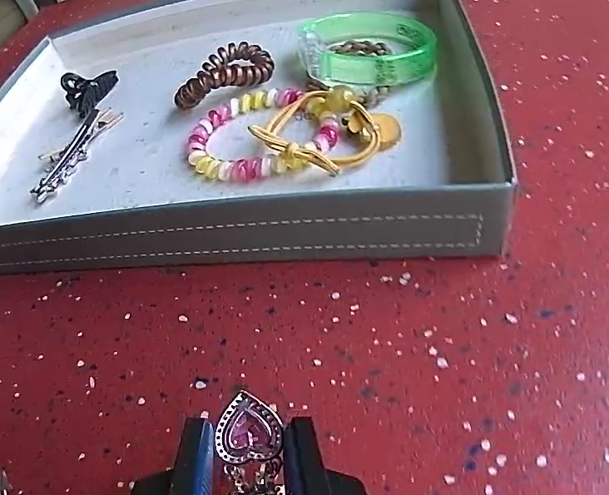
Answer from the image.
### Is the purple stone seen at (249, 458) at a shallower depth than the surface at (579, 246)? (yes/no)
yes

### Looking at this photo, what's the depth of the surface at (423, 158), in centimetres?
21.5 cm

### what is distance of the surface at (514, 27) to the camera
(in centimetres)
28.4 cm

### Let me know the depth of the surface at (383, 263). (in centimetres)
18.9 cm

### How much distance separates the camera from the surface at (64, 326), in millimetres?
199 mm

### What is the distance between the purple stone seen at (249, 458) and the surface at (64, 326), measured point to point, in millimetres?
120 mm

